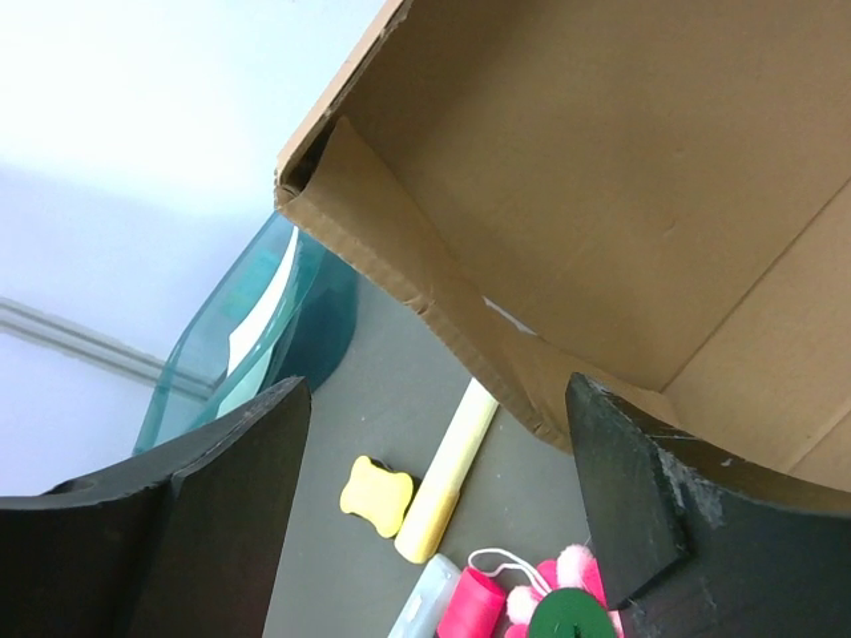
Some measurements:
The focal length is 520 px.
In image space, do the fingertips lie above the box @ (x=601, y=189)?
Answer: No.
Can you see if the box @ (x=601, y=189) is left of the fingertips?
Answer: No.
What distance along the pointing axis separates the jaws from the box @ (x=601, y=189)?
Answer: 7.6 cm.
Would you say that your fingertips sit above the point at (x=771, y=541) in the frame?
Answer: Yes.
